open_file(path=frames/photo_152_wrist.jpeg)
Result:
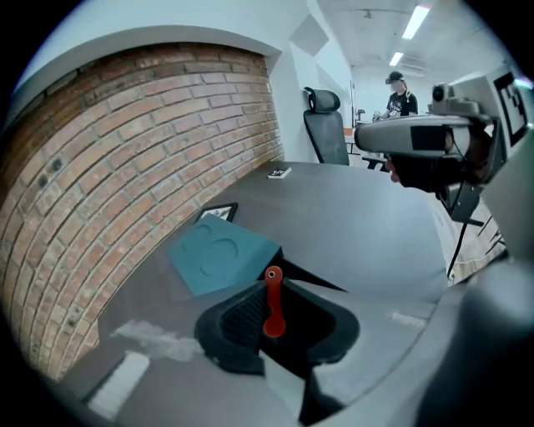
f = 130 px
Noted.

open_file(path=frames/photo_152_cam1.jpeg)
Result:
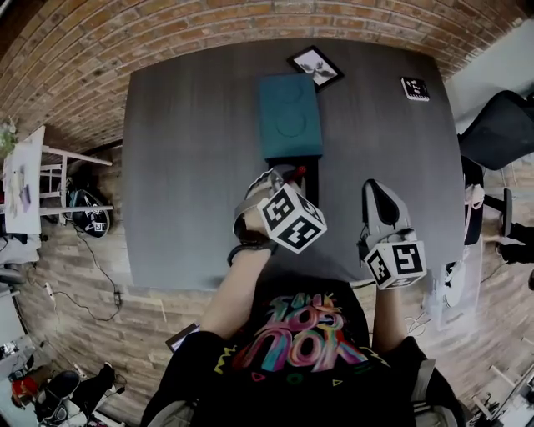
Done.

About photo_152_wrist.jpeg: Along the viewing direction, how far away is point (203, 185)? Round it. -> Approx. 19 inches
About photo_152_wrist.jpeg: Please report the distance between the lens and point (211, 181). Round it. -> Approx. 20 inches
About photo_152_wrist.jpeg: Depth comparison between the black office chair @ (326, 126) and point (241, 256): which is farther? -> The black office chair @ (326, 126)
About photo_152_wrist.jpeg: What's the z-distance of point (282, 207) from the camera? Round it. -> Approx. 15 inches
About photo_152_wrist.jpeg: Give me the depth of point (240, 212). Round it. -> Approx. 16 inches
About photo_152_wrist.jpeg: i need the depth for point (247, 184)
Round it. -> Approx. 22 inches
